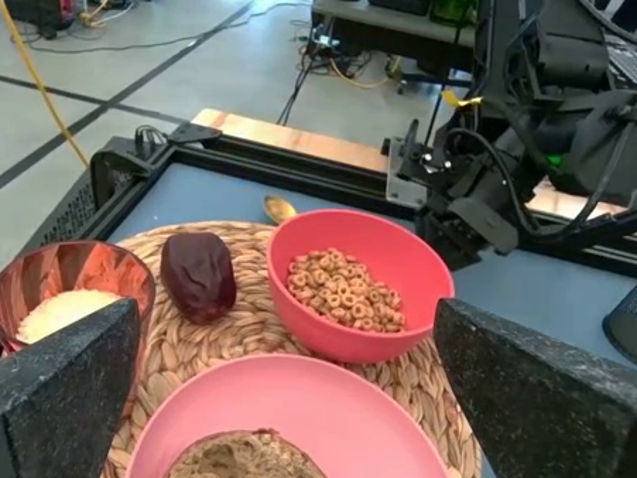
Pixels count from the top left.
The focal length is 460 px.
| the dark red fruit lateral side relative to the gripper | left |
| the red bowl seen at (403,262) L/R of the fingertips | right |
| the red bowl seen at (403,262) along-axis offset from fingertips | 11.1 inches |
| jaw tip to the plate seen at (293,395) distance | 9.6 inches |
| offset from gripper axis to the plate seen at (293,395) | 0.8 inches right, then 6.4 inches down |
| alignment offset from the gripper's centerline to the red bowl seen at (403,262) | 4.9 inches right, then 3.8 inches down |
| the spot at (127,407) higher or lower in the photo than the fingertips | lower |
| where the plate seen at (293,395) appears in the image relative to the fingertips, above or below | below |
